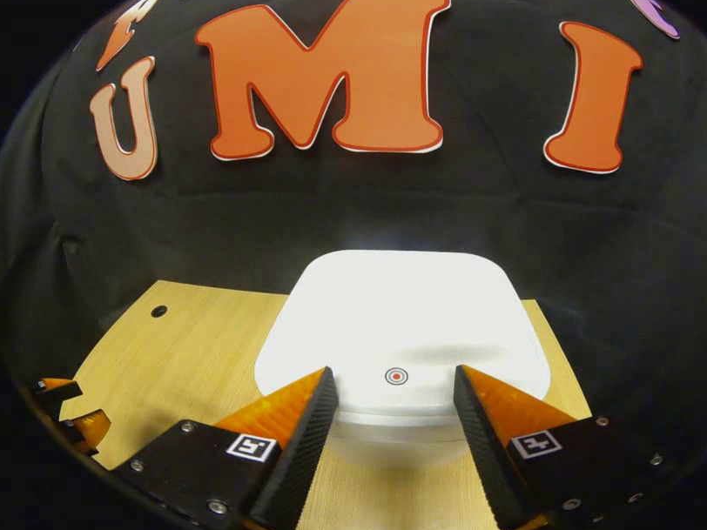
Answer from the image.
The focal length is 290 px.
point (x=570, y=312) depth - 53.2 centimeters
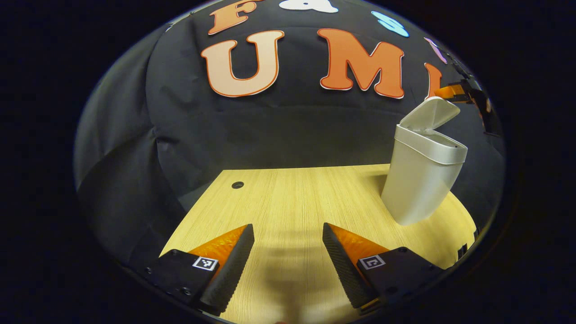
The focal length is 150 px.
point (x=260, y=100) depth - 43.2 centimeters
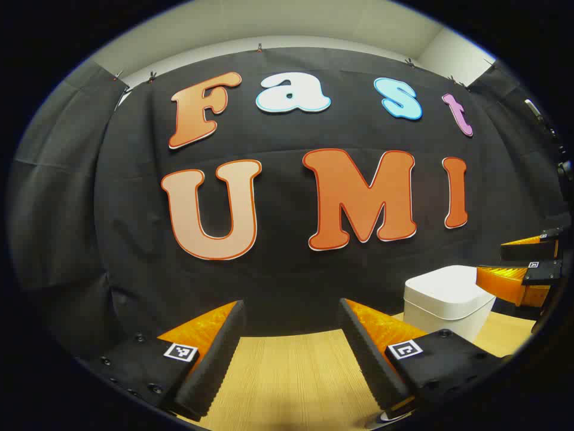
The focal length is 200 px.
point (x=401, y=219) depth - 49.0 centimeters
